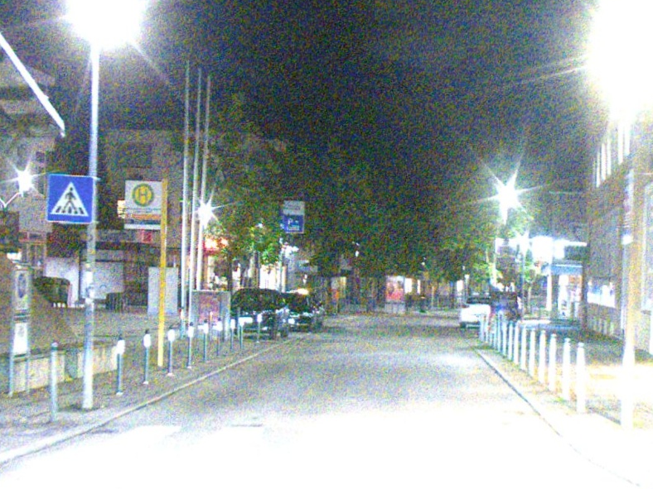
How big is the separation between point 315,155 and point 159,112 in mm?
9822

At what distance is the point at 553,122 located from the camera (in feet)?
243

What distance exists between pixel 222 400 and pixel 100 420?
13.8 ft

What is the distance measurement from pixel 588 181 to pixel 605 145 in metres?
9.81

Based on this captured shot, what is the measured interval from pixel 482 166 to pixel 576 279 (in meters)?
9.11

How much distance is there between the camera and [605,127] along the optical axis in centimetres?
5494

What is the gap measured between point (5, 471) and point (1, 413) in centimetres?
534

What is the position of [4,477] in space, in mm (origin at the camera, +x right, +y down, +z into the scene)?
(-2737, 1911, 11724)

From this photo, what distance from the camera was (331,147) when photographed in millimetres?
80371

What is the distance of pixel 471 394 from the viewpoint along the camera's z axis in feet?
72.0

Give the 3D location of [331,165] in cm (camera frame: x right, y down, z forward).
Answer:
(35, -444, 7953)

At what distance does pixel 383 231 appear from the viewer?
78.7m

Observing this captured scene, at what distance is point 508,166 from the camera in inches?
3059

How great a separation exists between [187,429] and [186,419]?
1039mm

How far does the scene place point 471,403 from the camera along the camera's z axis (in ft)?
64.8

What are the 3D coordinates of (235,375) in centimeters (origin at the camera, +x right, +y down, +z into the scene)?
(-174, 241, 2605)

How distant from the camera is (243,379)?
25.0 meters

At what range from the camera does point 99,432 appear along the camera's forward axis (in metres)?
16.0
